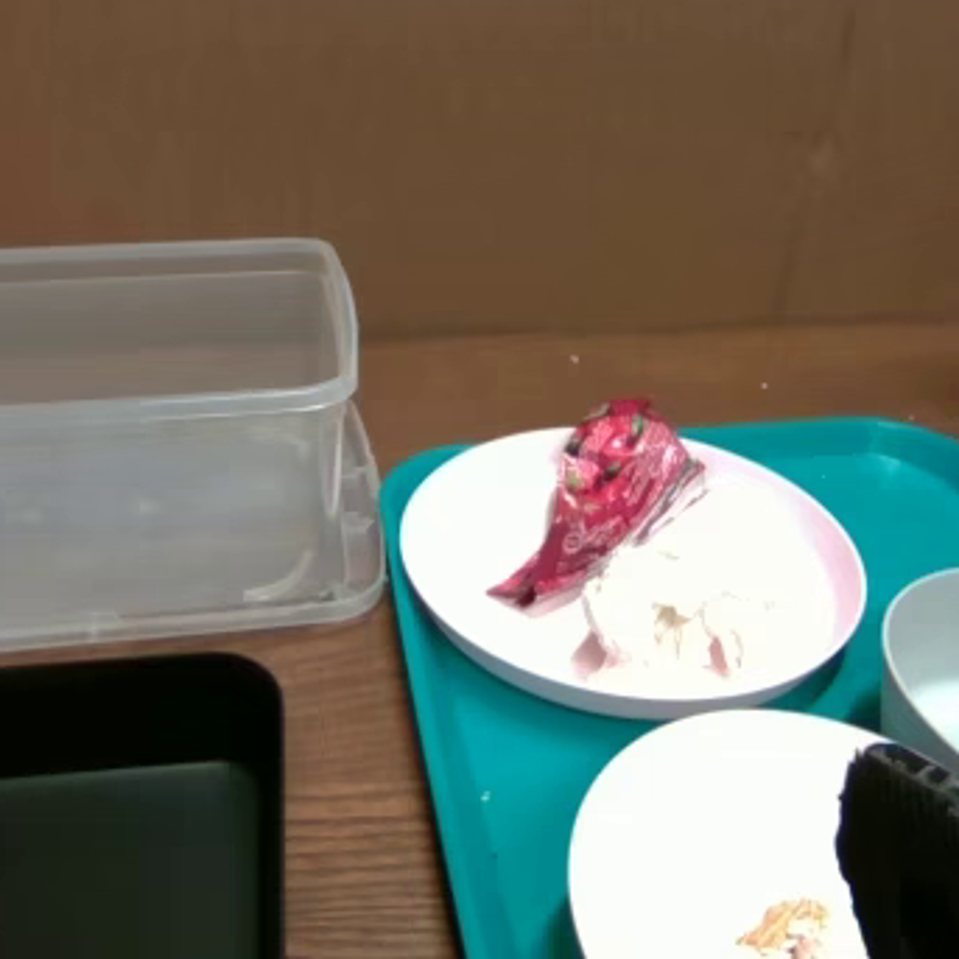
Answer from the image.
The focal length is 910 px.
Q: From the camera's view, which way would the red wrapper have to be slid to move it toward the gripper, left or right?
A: left
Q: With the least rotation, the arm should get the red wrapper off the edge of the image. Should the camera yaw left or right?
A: left
